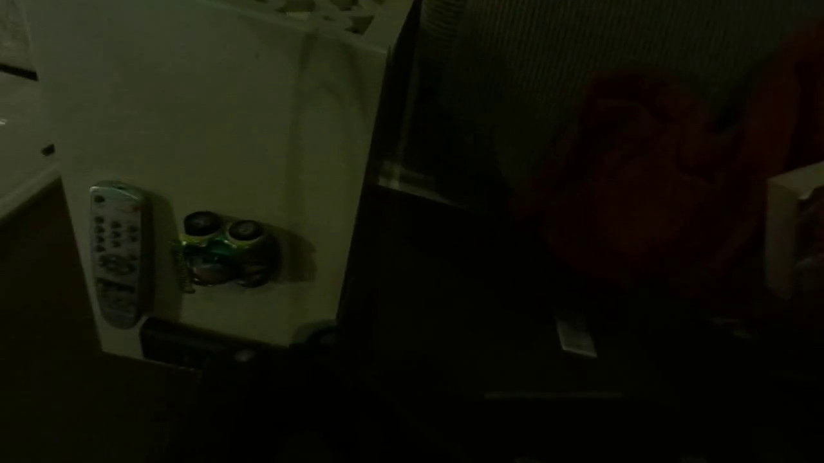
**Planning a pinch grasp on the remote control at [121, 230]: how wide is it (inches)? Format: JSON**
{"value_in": 2.1}

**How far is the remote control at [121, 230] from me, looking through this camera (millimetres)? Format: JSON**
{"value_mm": 419}

